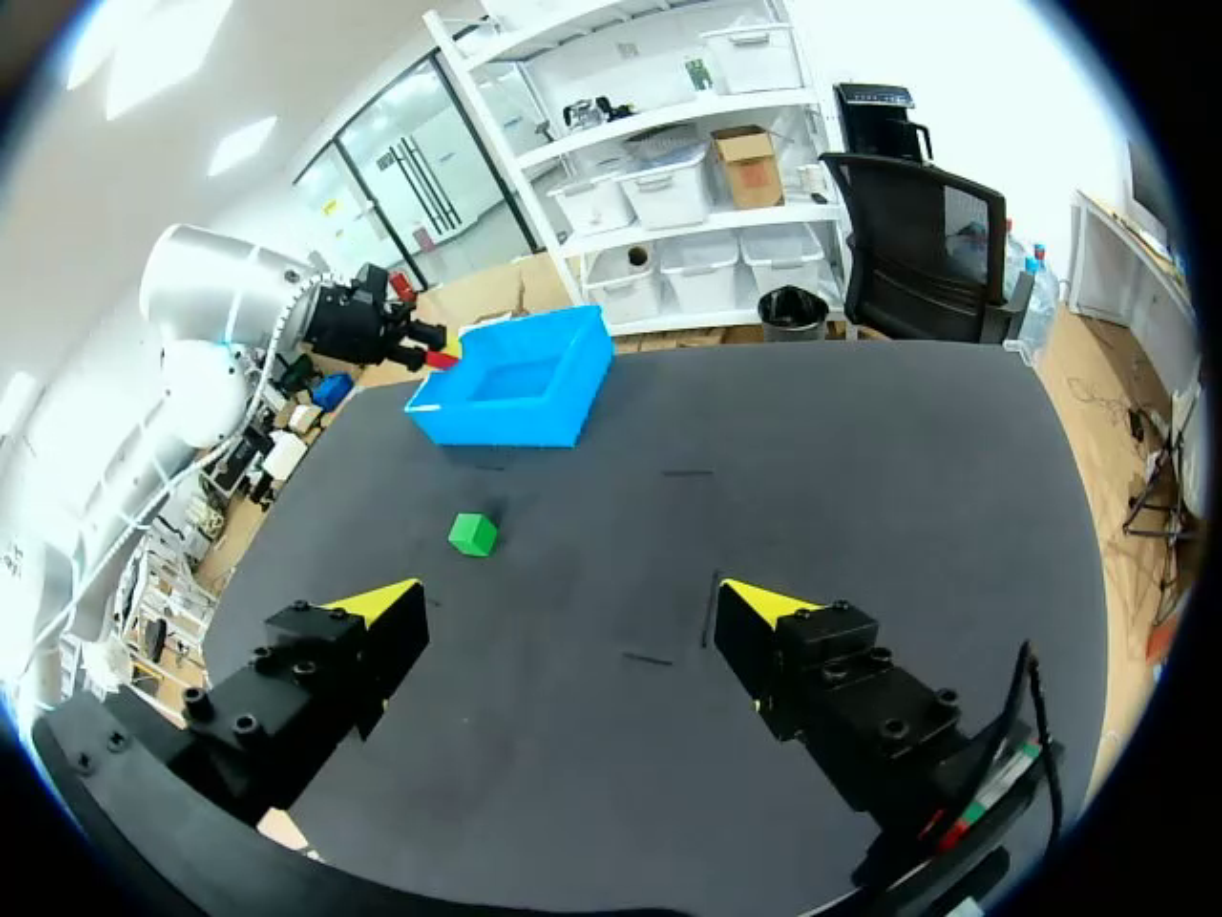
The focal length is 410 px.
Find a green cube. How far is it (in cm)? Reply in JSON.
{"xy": [474, 535], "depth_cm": 34.8}
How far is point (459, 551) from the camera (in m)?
0.38
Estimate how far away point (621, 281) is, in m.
1.49
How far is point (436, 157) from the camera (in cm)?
283.6
